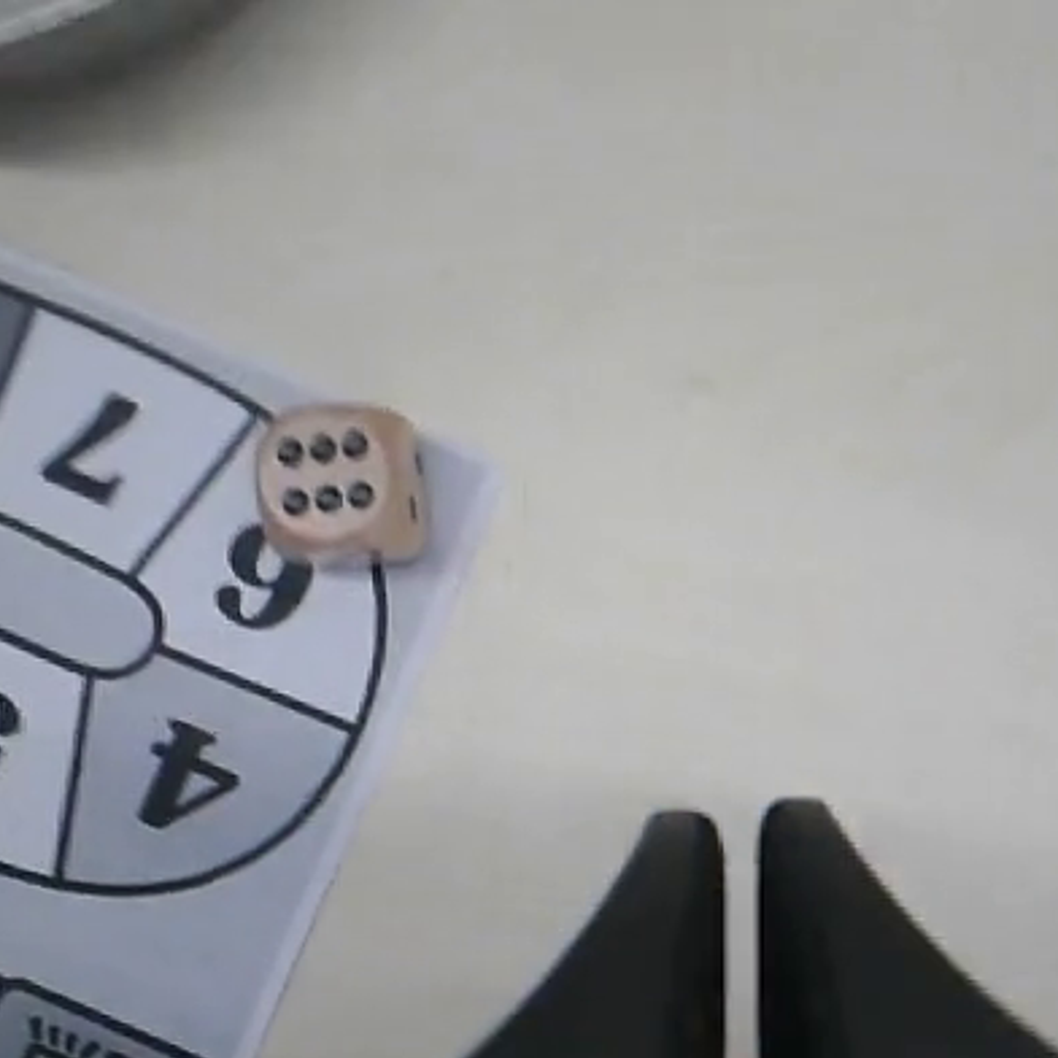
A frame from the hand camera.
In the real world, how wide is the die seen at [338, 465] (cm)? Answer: 3.3 cm
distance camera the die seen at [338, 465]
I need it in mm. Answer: 263 mm
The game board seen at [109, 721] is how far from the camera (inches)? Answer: 11.5 in
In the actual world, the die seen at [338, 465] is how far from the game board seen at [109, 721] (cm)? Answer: 8.3 cm
